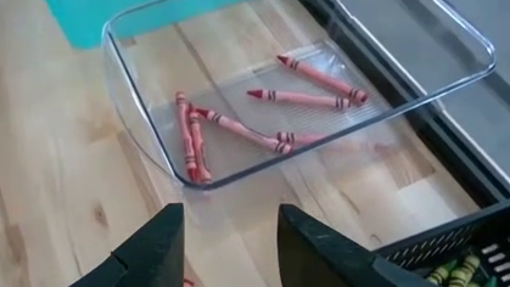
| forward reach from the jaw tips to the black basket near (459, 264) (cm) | 14.2 |
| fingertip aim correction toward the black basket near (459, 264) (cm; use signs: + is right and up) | [+17.6, -11.5] |
